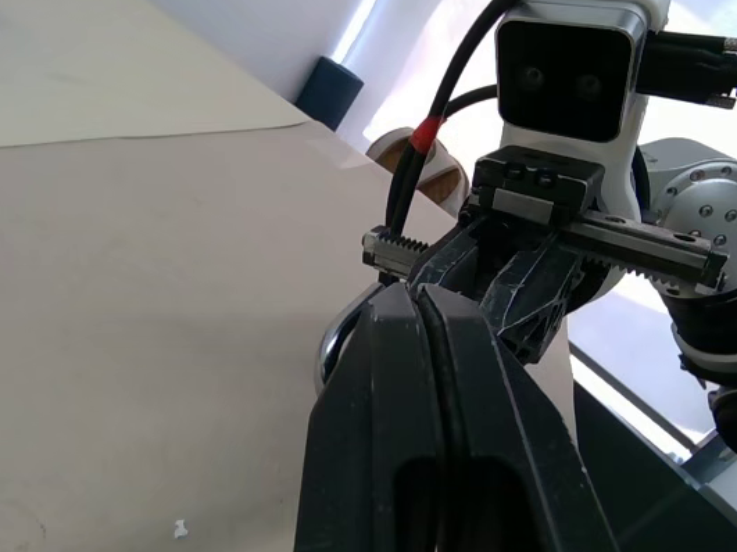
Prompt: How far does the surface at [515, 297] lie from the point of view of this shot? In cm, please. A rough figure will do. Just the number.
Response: 14

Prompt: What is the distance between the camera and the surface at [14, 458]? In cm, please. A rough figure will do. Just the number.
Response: 17

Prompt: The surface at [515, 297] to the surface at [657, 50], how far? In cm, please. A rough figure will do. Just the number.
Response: 8

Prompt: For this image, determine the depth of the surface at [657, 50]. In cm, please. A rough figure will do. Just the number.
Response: 15

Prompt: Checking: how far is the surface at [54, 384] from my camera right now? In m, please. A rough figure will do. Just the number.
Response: 0.20

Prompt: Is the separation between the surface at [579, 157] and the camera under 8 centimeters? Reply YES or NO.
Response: NO

